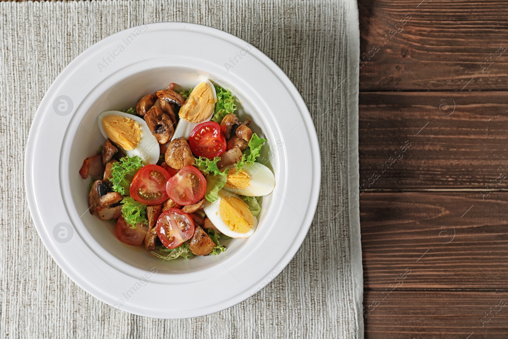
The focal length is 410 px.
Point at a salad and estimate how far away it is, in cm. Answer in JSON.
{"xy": [178, 172], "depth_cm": 35.1}
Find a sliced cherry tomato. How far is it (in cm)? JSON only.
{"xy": [150, 185], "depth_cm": 35.6}
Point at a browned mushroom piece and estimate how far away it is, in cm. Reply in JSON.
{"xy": [159, 124], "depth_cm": 37.1}
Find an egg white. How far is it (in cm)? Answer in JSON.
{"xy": [145, 141], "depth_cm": 37.3}
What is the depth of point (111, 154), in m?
0.365
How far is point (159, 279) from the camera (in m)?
0.333
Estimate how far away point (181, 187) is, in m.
0.348
